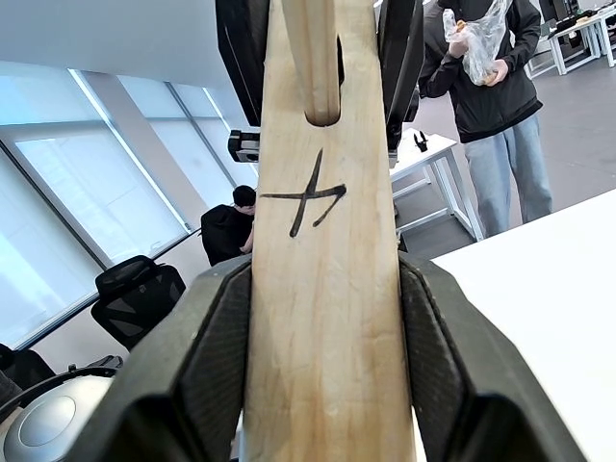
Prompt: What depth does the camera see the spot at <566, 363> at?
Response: 37.9 cm

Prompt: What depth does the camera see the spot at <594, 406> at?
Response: 32.1 cm

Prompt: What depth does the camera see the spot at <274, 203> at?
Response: 9.4 cm

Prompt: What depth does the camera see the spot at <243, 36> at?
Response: 10.8 cm

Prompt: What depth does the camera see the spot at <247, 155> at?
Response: 13.1 cm

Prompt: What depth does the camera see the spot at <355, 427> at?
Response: 7.2 cm

